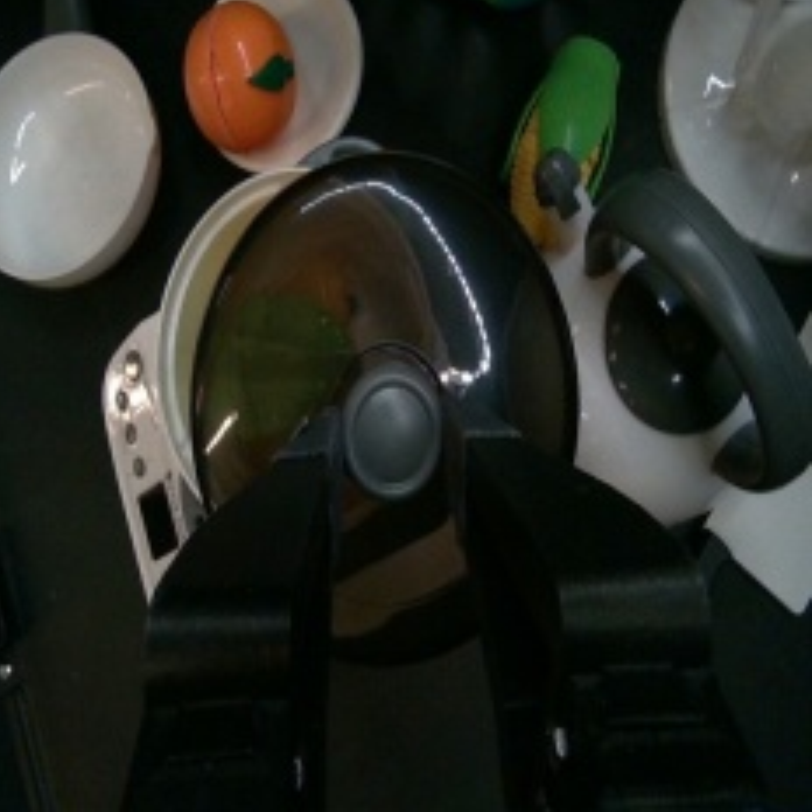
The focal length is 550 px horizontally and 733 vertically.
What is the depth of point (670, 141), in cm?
27.5
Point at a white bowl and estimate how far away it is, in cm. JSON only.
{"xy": [57, 155], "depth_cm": 32.4}
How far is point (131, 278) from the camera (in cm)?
32.1
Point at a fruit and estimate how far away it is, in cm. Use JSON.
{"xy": [239, 75], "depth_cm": 25.5}
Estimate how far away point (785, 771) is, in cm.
24.1
